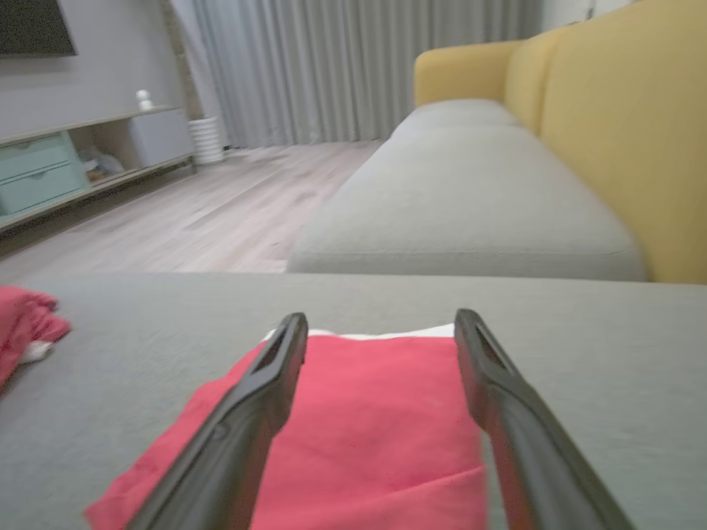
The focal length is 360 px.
Between the spot at (590, 55) and the low cabinet at (14, 170), how far is it? Write "null" for anything that's not in the picture. 2.37m
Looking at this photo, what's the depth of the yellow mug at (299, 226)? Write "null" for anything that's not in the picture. null
Depth reading at the spot at (342, 298)? 0.36m
Give me the depth of the spot at (618, 377). 0.23m
